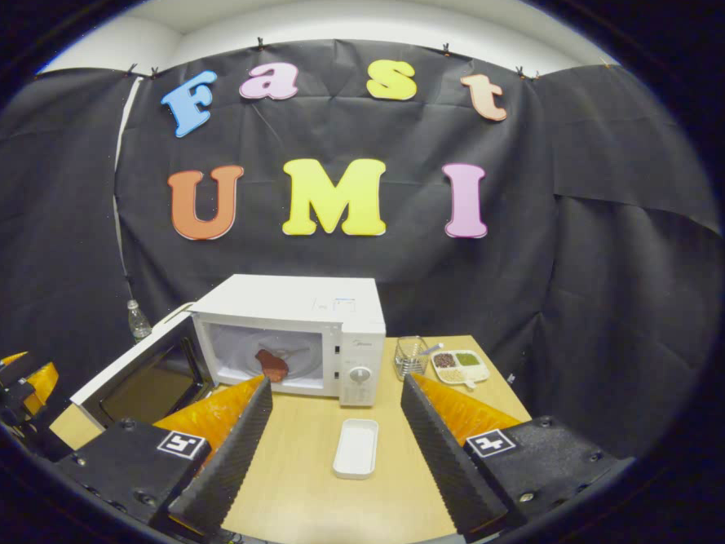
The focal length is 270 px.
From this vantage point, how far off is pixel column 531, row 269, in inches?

36.2

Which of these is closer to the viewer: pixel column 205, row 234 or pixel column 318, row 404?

pixel column 318, row 404

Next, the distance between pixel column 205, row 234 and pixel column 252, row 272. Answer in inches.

10.0

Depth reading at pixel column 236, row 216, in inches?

33.1

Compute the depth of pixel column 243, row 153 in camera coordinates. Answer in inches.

30.3

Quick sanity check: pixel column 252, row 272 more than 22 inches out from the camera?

yes

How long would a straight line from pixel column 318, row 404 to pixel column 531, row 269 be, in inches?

38.3

